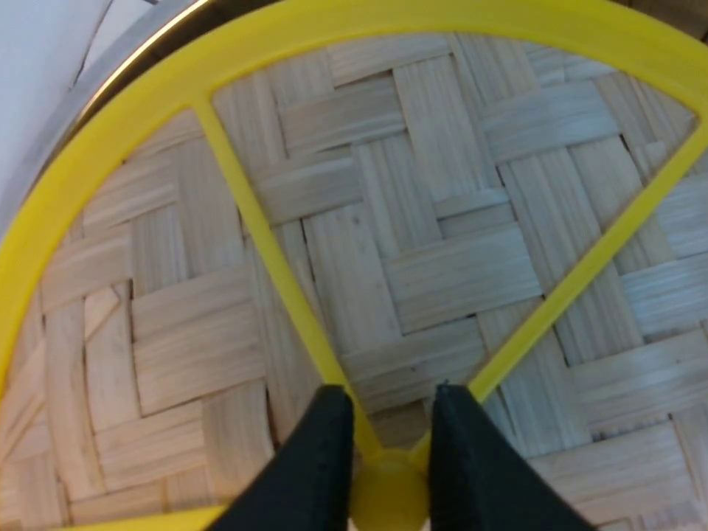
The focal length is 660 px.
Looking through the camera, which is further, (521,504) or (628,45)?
(628,45)

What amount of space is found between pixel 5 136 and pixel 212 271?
168mm

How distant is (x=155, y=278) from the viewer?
13.8 centimetres

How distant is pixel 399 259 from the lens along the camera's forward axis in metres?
0.129

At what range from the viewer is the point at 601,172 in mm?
131

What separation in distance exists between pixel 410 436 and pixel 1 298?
0.096 metres

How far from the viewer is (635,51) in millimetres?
137

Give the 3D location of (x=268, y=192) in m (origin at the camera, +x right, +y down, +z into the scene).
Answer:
(-0.018, -0.015, 0.139)

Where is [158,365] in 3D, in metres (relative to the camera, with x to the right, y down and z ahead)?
(-0.038, 0.020, 0.132)

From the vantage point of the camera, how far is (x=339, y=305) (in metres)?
0.129

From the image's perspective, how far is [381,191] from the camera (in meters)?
0.135

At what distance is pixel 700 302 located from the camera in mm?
122

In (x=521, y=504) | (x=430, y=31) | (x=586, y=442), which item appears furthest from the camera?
(x=430, y=31)

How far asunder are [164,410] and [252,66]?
7.6 cm

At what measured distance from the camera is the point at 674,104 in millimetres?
134

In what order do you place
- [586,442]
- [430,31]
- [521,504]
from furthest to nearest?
1. [430,31]
2. [586,442]
3. [521,504]

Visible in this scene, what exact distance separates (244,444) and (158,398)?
20 mm

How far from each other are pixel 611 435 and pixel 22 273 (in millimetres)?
128

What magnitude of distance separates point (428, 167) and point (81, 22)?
19.2 centimetres

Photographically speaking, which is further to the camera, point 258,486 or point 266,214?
point 266,214

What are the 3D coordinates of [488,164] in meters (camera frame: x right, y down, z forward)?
(0.027, -0.021, 0.135)

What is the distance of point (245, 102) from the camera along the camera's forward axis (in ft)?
0.488

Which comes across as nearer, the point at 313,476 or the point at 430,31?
the point at 313,476
